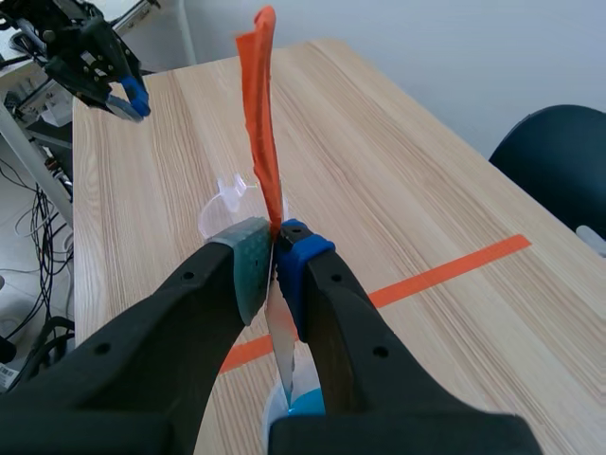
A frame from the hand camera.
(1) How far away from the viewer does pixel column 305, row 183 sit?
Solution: The z-distance from the camera to pixel column 305, row 183 is 545mm.
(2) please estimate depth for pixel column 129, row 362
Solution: Along the camera's viewing axis, pixel column 129, row 362 is 62mm out.
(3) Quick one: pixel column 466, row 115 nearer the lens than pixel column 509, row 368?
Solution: no
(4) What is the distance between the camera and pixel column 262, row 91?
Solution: From where the picture was taken, pixel column 262, row 91 is about 103mm away.
